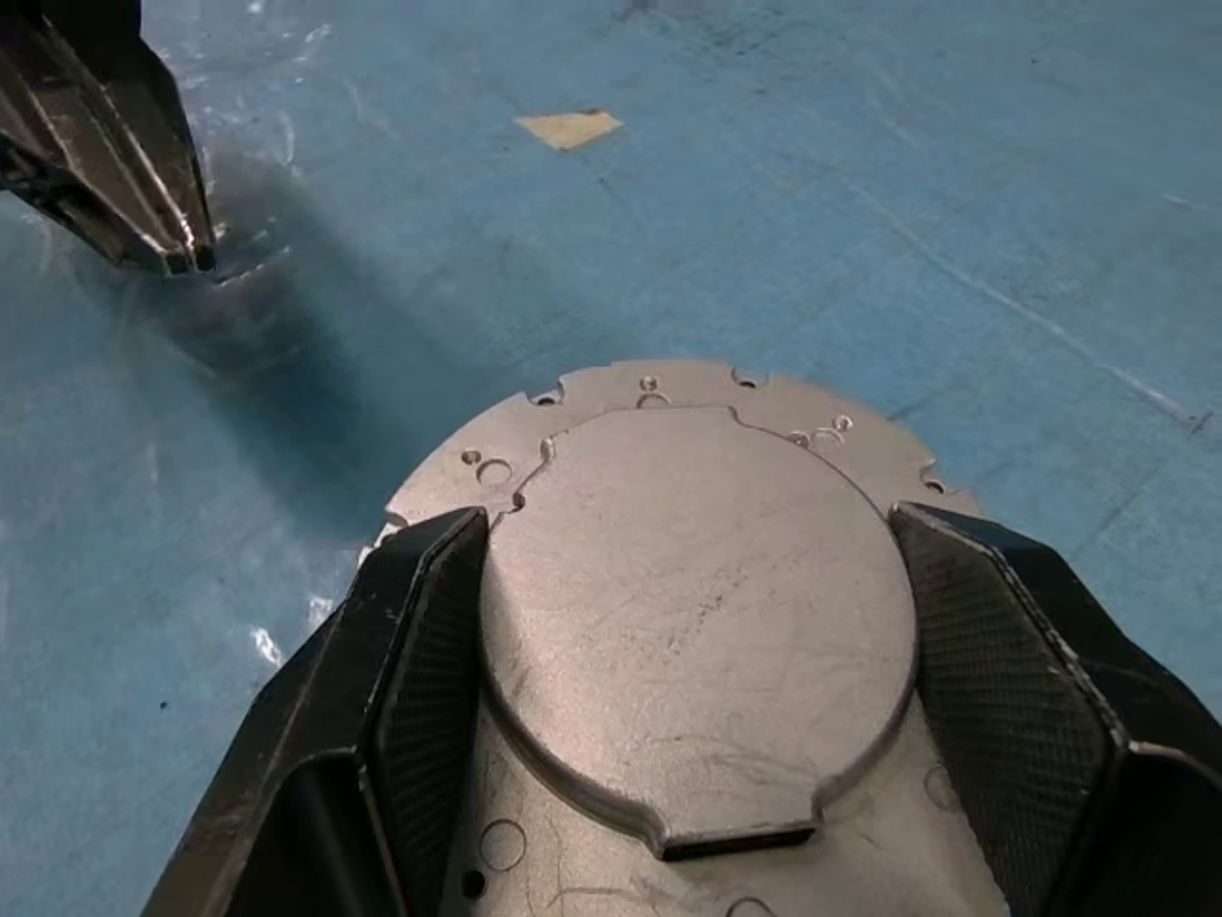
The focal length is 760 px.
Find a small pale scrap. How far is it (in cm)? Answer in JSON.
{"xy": [566, 132], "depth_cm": 24.0}
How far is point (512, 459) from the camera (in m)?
0.110
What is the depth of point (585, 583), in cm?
9.2
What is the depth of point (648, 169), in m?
0.225
